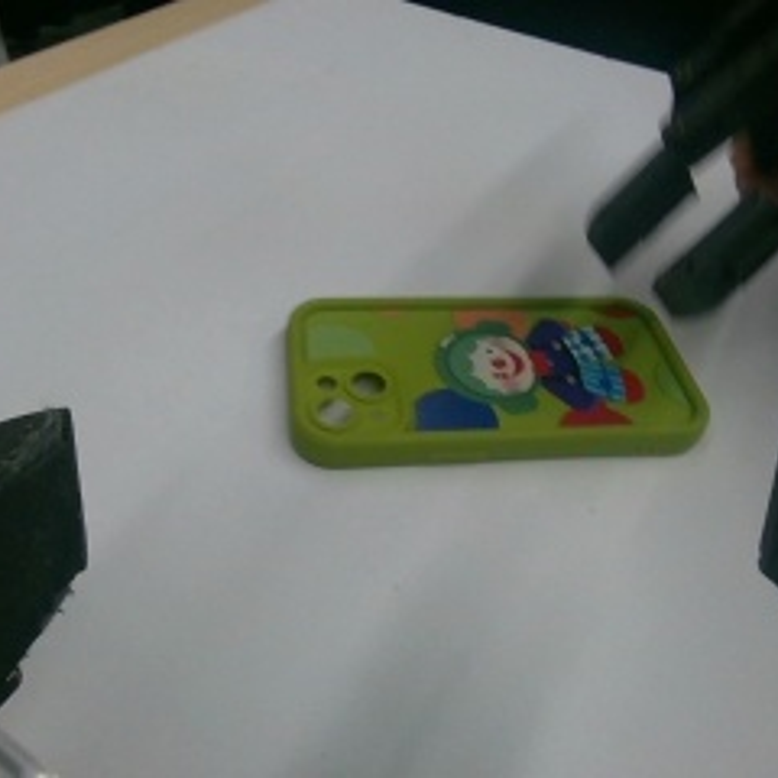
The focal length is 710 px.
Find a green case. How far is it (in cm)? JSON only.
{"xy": [432, 380], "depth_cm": 25.6}
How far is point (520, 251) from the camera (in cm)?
33.5
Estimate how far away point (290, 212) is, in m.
0.342
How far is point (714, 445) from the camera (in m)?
0.260
